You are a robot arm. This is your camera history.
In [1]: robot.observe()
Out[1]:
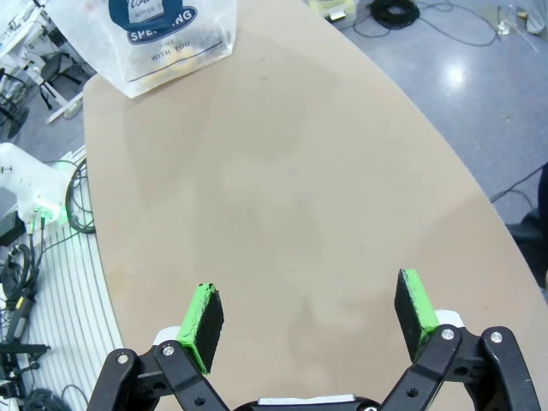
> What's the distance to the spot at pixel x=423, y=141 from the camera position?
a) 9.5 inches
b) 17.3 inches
b
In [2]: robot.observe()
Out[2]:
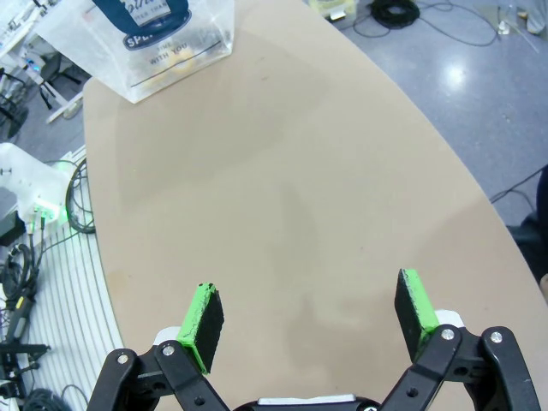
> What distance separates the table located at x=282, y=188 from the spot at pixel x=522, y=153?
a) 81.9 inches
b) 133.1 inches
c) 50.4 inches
c
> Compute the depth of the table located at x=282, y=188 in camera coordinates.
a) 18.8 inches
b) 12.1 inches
a
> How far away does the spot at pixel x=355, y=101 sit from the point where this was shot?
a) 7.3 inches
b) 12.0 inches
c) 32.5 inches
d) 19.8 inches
d
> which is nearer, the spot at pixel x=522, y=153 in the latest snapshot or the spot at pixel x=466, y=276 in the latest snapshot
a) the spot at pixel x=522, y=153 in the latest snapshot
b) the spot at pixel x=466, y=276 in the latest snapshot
b
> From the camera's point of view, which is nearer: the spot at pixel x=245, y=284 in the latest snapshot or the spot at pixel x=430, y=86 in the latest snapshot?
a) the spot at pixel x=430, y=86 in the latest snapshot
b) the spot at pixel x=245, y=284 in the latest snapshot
b
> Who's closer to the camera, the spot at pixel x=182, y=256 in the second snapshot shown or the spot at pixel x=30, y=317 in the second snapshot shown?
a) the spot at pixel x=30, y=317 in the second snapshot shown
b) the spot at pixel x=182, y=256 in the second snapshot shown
b
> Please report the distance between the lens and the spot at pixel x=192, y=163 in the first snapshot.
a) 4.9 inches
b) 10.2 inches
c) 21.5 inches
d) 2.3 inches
c
